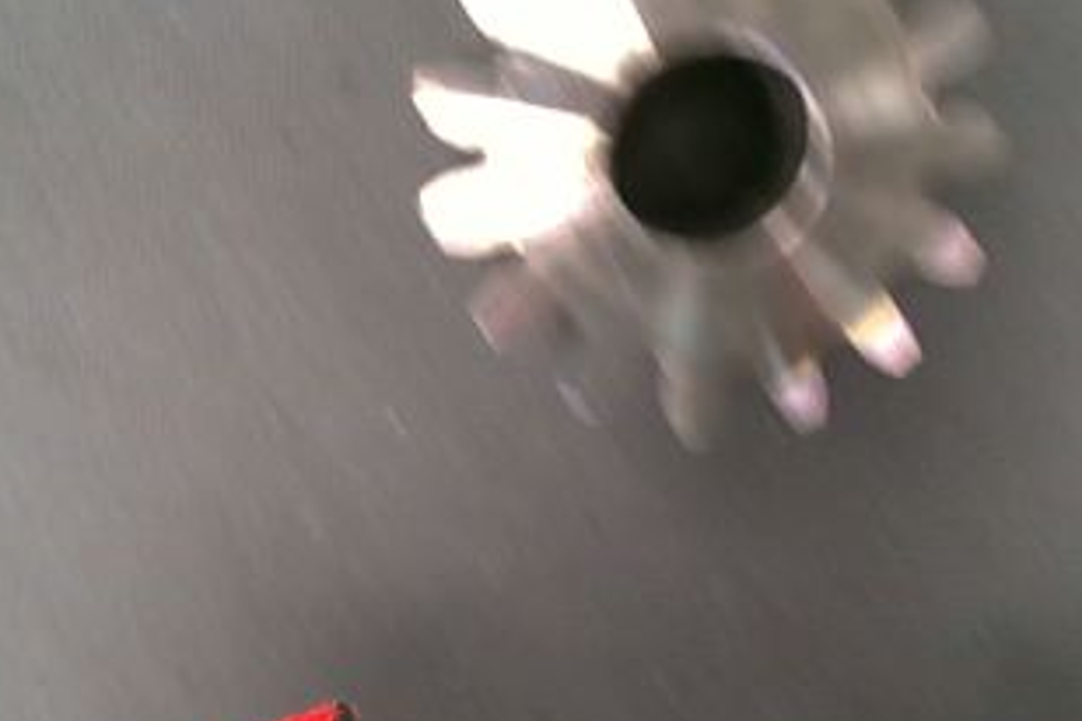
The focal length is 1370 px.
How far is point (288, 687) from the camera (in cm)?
13.1
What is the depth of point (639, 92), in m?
0.11
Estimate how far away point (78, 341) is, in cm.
12.0
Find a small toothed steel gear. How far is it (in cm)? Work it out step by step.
Pixel: (712, 127)
Opposite edges: (470, 151), (984, 118)
Size in the image = sqrt((984 - 470)^2 + (151 - 118)^2) = 515 px
Real size: about 4.4 cm
Distance from the camera = focal length * real size / size in the image = 1370 * 4.4 / 515 = 11.7 cm
